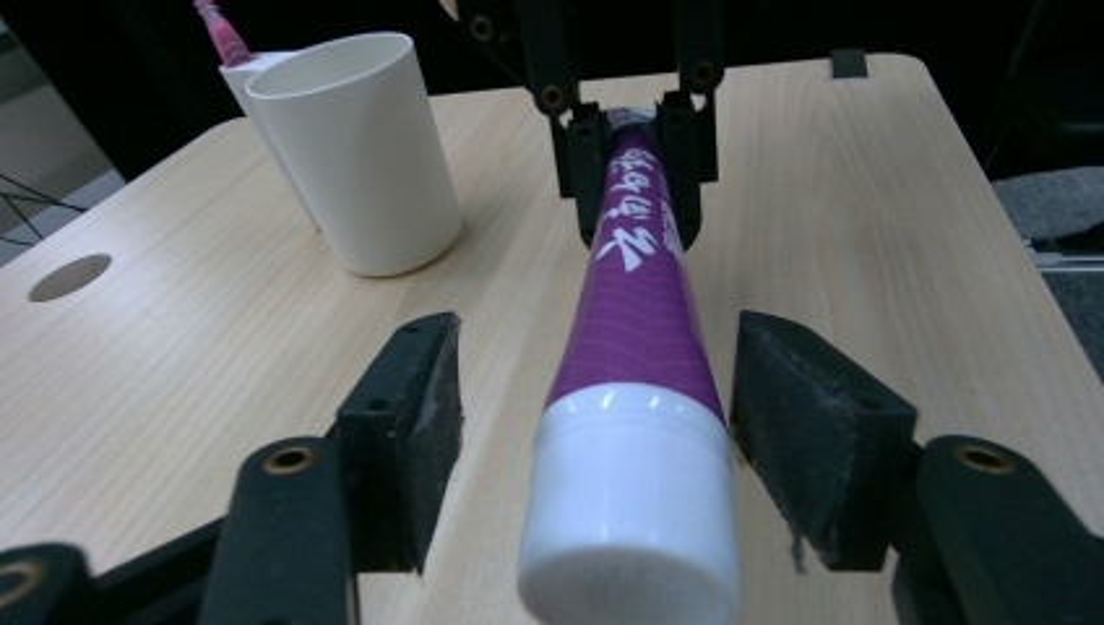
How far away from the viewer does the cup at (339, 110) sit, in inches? Looks like 8.9 in.
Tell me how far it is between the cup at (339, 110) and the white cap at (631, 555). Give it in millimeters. It comes to 218 mm.
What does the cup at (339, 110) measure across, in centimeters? Approximately 6.8 cm.
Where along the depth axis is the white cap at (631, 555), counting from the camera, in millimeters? 63 mm.
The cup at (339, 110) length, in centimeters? Around 11.5 cm long.
